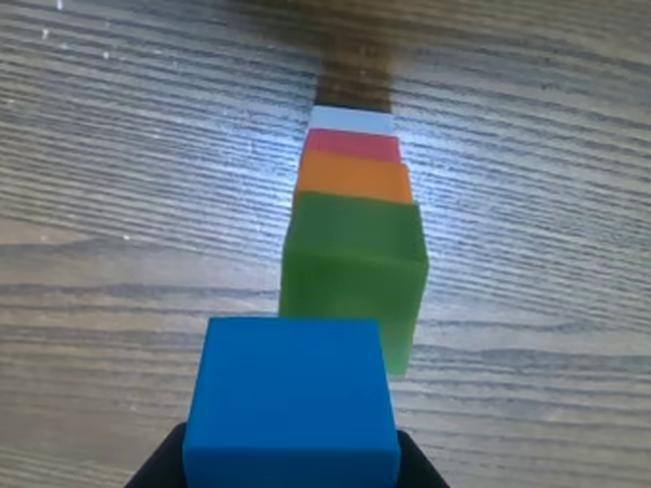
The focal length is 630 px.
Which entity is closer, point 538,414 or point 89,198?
point 89,198

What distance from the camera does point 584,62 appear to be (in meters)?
0.195

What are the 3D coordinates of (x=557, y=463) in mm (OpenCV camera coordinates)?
(97, 93, 265)

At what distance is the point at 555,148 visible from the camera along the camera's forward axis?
207 mm

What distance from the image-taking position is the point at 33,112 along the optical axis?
21.0 cm

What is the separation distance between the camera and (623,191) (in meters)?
0.212

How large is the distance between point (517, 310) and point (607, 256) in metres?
0.036

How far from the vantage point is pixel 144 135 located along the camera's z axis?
212mm

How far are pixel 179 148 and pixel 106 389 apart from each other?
0.379 feet

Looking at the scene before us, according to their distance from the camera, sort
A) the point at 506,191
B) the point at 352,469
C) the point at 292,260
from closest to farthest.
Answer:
the point at 352,469
the point at 292,260
the point at 506,191

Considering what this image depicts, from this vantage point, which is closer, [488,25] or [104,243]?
[488,25]

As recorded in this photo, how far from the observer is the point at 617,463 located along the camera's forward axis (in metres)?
0.263

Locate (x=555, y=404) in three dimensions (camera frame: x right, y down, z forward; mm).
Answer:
(91, 64, 251)

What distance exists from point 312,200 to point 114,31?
0.108m

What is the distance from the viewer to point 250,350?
92 millimetres

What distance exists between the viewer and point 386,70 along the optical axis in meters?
0.198

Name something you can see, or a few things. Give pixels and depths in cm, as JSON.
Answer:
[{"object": "orange cube", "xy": [356, 175], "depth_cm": 14.6}, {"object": "green cube", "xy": [352, 273], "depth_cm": 11.8}, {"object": "white cube", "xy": [352, 120], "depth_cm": 19.3}, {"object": "blue cube", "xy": [290, 421], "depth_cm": 8.1}]
